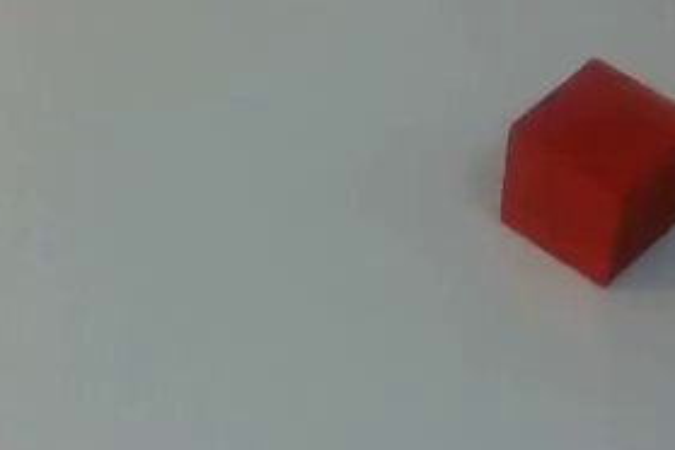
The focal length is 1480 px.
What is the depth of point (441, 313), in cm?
53.3
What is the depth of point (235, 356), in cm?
52.5
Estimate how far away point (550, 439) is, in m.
0.498
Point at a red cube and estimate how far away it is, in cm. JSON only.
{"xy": [601, 170], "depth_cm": 50.5}
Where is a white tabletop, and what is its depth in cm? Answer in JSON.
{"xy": [102, 209], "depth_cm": 57.2}
